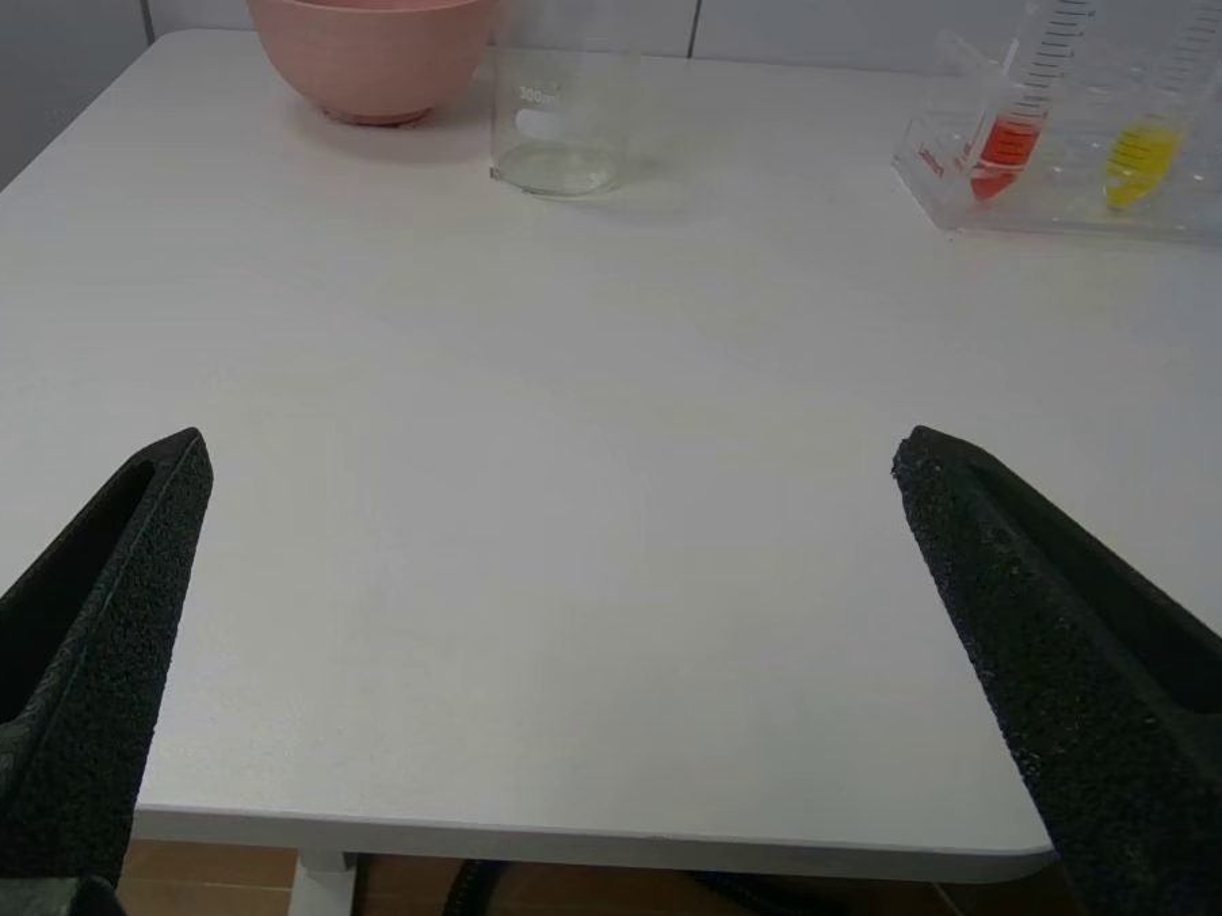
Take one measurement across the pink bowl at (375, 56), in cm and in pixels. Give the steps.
Actual span ≈ 11.8 cm
Edge pixels: (271, 62), (477, 62)
Apparent span = 477 − 271 = 206 px
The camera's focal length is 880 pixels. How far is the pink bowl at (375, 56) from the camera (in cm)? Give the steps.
Depth = focal length × actual span ÷ apparent span = 880 × 11.8 ÷ 206 = 50.4 cm
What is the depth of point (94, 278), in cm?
39.3
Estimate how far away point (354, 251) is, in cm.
41.8
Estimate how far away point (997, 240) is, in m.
0.45
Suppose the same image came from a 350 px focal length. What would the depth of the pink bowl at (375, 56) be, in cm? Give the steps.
Depth = focal length × actual span ÷ apparent span = 350 × 11.8 ÷ 206 = 20.0 cm
